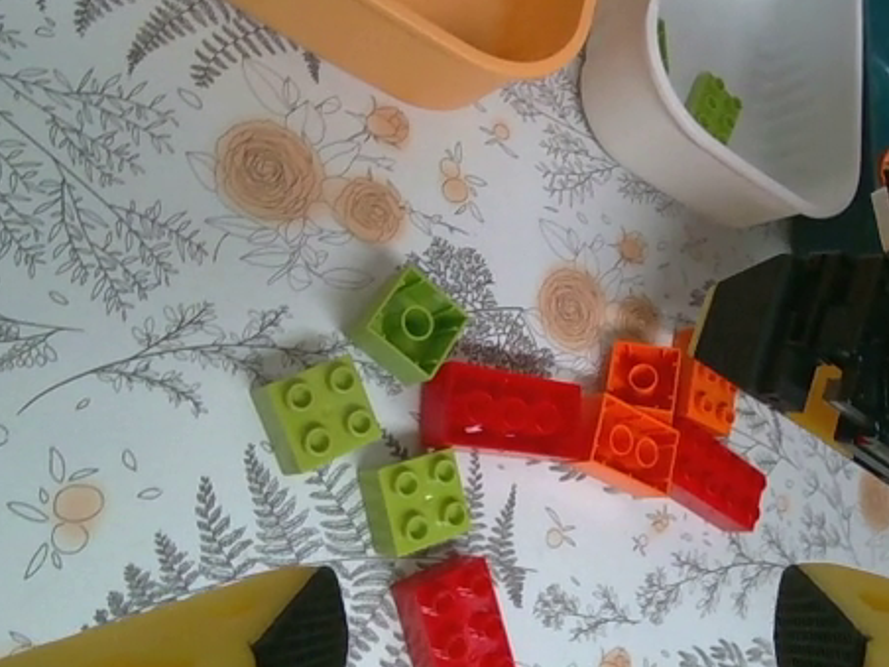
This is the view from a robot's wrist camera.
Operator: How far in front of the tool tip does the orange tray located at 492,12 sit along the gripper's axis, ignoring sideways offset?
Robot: About 0.317 meters.
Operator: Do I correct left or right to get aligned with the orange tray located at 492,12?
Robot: Confirmed: left.
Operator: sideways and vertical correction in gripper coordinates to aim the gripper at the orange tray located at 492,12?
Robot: Go 0.028 meters to the left and 0.045 meters up.
